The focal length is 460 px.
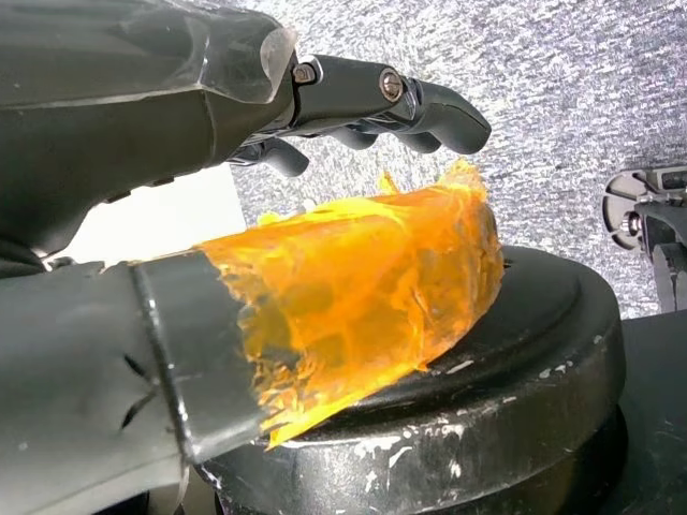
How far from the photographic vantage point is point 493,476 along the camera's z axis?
0.08 m

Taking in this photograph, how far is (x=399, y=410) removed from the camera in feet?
0.25

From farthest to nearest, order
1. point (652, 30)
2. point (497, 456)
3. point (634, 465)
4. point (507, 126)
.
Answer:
1. point (507, 126)
2. point (652, 30)
3. point (634, 465)
4. point (497, 456)

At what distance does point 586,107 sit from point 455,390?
21.21 inches

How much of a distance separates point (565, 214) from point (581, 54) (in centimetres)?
18.5

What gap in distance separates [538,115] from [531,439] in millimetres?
560

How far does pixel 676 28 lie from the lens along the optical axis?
0.43 m

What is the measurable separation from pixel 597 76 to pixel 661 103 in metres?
0.07

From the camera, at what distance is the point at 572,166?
545mm

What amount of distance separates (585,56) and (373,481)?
0.56 metres

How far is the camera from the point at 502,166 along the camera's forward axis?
2.016 ft

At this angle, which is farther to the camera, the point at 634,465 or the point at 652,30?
the point at 652,30

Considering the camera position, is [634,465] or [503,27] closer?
[634,465]

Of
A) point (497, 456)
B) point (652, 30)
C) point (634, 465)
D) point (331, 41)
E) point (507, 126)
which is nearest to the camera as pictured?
point (497, 456)

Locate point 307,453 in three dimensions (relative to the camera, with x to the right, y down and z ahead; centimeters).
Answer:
(-0.6, 3.3, 7.7)

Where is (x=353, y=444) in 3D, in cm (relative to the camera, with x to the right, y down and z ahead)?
(0.2, 3.1, 7.5)

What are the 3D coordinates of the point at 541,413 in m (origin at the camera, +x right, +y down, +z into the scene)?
(0.034, 0.027, 0.077)

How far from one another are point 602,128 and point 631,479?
0.51 meters

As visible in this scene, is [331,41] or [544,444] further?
[331,41]

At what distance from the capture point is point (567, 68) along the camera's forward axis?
514mm

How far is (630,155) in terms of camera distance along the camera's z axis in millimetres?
493

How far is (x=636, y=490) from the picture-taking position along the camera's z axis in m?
0.09

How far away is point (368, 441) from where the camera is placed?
0.07 metres
